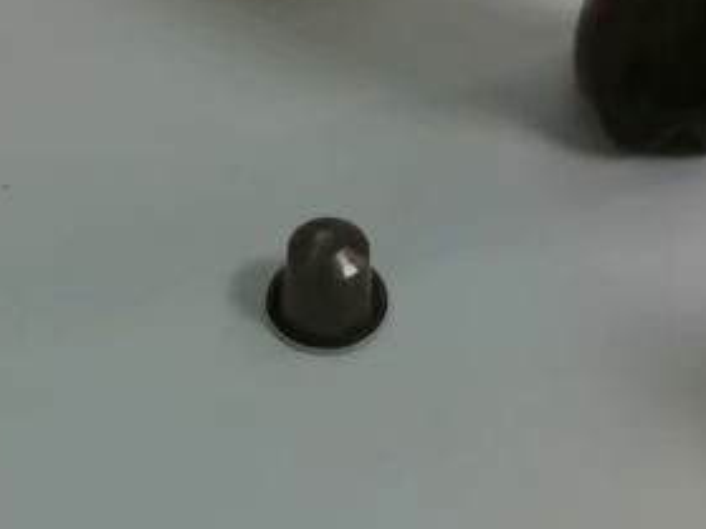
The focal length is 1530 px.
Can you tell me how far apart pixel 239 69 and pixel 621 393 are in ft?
0.57

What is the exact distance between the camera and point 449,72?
50.2cm

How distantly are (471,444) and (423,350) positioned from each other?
33 mm

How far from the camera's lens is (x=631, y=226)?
453 mm

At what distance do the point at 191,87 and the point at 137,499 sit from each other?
16.6 cm

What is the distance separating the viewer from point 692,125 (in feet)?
1.50

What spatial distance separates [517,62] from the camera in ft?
1.66

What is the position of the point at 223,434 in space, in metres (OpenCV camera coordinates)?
(-0.033, 0.044, 0.398)

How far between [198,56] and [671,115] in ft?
0.51

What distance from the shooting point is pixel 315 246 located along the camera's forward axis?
408 mm

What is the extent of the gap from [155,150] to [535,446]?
0.16 m

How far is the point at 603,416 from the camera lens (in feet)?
1.33

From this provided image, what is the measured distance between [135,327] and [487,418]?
99 millimetres

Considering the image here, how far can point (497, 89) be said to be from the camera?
495 mm

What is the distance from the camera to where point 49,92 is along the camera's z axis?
49.8 cm

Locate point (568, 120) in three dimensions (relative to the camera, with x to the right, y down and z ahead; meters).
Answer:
(0.066, -0.044, 0.484)

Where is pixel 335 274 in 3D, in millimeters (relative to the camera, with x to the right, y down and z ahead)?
(-5, 3, 408)

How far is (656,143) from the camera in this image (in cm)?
46.4
